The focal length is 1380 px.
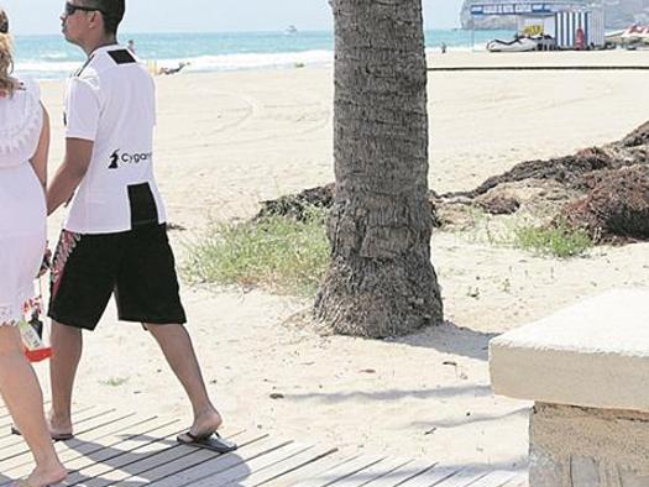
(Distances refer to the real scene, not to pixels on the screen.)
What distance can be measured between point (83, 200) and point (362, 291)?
8.12 feet

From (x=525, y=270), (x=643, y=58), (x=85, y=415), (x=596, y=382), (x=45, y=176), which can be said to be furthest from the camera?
(x=643, y=58)

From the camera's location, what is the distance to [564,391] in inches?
106

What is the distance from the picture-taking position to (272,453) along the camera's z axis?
5.48m

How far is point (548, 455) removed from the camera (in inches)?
110

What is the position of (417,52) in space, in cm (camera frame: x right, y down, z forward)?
(50, -103, 740)

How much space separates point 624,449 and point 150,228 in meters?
3.01

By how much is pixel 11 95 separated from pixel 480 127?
16983mm

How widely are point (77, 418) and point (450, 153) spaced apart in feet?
39.0

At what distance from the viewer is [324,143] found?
1988 cm

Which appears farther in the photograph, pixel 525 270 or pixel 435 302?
pixel 525 270

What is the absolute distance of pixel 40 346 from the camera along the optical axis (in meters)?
5.35

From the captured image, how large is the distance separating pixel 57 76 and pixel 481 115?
135ft

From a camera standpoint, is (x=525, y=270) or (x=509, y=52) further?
(x=509, y=52)

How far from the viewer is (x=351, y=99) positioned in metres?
7.38

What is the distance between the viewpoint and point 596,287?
8605mm

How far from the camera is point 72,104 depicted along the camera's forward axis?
5.21 metres

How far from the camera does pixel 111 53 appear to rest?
17.3 ft

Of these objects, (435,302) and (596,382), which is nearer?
(596,382)

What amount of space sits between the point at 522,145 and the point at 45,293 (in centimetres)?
1015

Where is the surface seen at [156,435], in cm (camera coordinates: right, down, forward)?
(-70, 80, 578)

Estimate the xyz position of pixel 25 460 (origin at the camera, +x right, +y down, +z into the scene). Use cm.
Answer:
(-118, 86, 551)

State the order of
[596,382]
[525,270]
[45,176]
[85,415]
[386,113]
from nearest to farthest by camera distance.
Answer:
1. [596,382]
2. [45,176]
3. [85,415]
4. [386,113]
5. [525,270]
